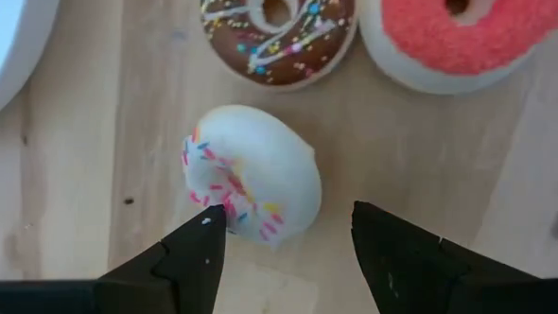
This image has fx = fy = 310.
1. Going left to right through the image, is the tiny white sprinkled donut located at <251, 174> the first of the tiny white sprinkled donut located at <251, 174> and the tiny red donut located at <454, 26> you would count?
Yes.
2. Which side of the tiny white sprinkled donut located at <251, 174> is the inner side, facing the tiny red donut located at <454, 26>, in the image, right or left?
Right.
